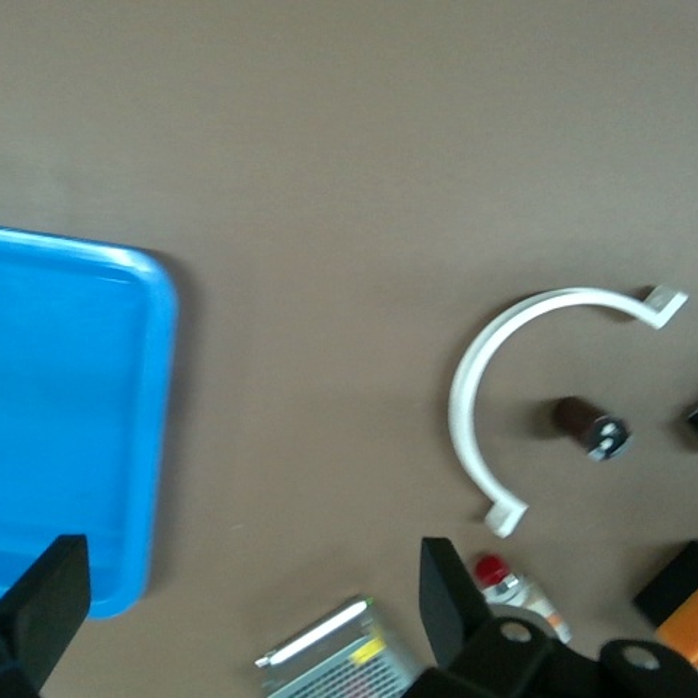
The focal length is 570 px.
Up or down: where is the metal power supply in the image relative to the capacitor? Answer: down
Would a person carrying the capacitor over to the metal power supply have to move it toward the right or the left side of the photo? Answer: left
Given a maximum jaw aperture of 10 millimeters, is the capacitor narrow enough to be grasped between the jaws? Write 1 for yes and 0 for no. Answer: 0
